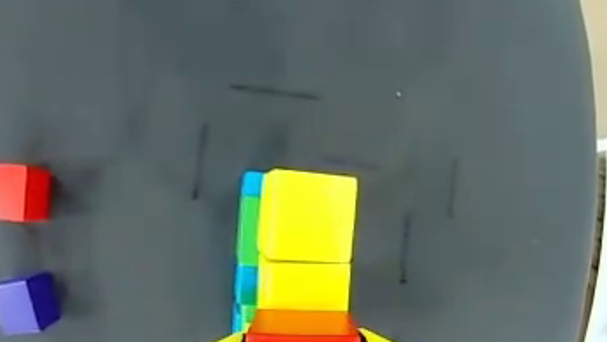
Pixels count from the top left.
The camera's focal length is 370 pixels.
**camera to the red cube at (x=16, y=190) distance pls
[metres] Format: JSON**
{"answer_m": 0.146}

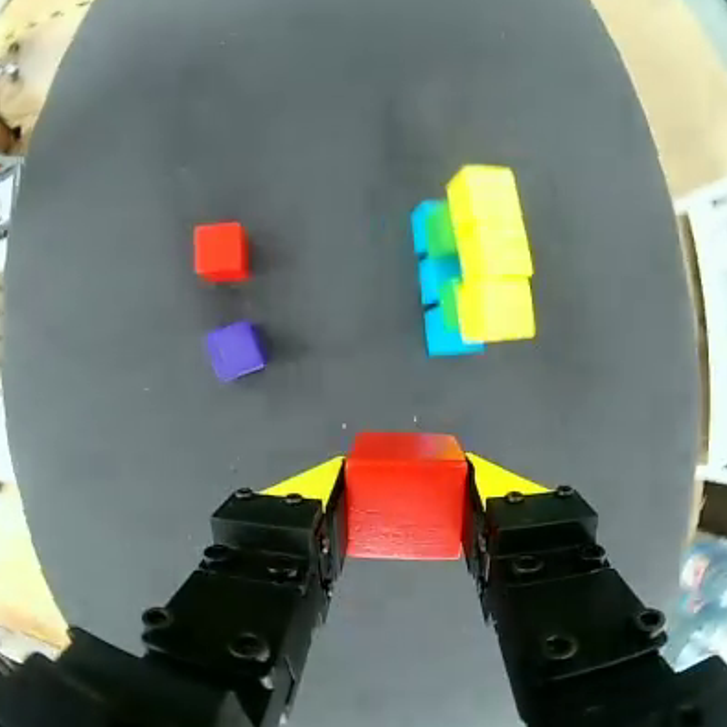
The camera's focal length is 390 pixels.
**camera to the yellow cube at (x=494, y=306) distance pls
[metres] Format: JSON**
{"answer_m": 0.194}

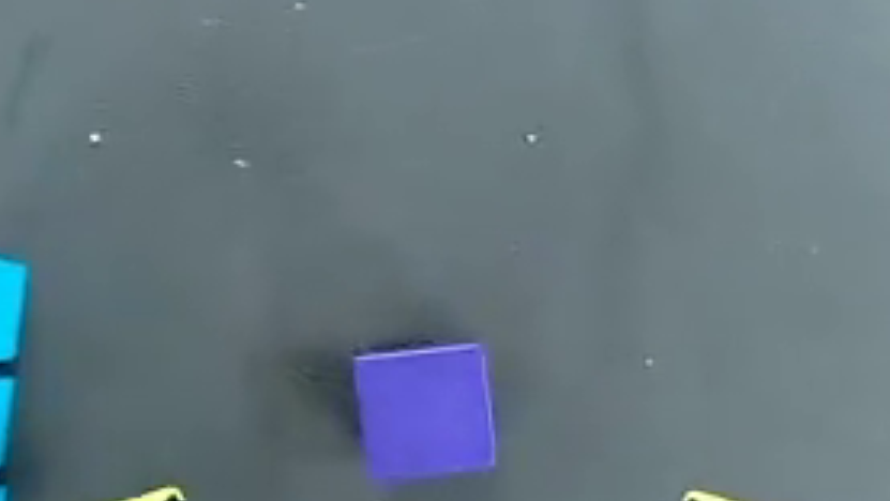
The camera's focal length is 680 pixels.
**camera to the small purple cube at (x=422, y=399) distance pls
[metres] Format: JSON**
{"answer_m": 0.151}

